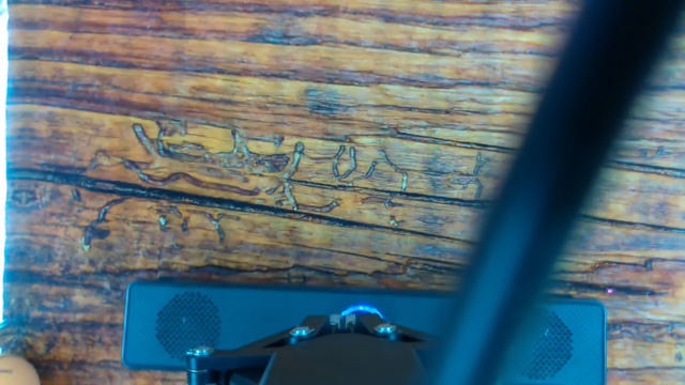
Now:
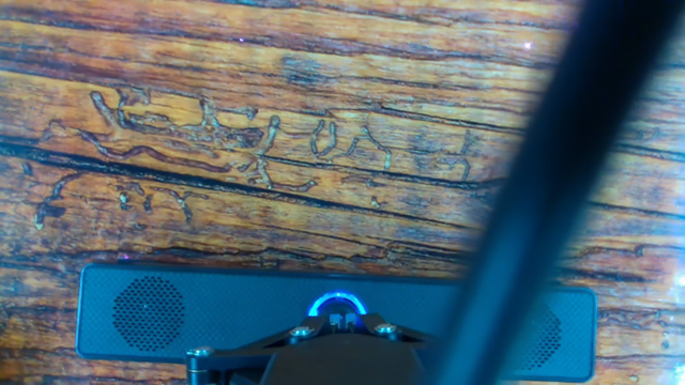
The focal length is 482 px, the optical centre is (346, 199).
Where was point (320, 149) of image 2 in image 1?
[341, 172]
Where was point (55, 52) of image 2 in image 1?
[101, 89]
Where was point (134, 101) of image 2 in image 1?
[172, 131]
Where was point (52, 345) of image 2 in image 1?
[98, 359]
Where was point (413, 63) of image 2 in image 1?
[426, 91]
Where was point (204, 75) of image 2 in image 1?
[235, 107]
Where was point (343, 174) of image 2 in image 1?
[362, 195]
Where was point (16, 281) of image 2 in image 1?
[65, 298]
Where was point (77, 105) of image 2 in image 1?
[120, 136]
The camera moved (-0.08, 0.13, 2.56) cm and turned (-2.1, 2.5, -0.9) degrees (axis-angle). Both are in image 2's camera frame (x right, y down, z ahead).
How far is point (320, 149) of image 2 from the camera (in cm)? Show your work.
In image 1: (341, 172)
Lens distortion: small
Without the rotation = (341, 172) rotated by (2.1, -2.5, 0.9) degrees = (320, 154)
Parallax in y = 154 - 149 = 5 px, too small to triangulate
Estimated depth: about 34.3 cm
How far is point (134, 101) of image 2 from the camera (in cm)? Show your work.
In image 1: (172, 131)
Lens distortion: small
Without the rotation = (172, 131) rotated by (2.1, -2.5, 0.9) degrees = (148, 109)
Parallax in x = 148 - 134 = 14 px
Pixels from centre = 148 - 346 = -198 px
Depth = (focal length * move right - pixels from centre * move ahead) / parallax = (482 * (-0.08) - (-198) * 2.56) / 14 = (-38.56 - (-506.88)) / 14 = 468.32 / 14 = 33.5 cm
